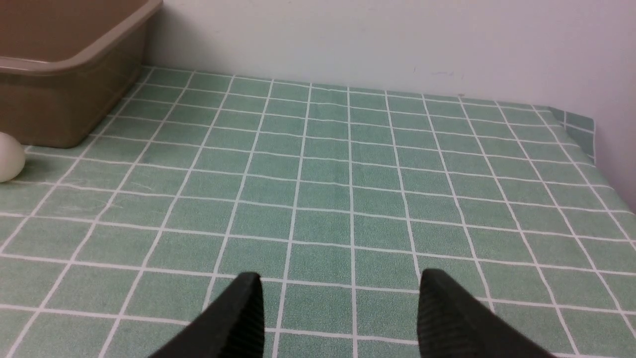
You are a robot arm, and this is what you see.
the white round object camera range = 13.8 in
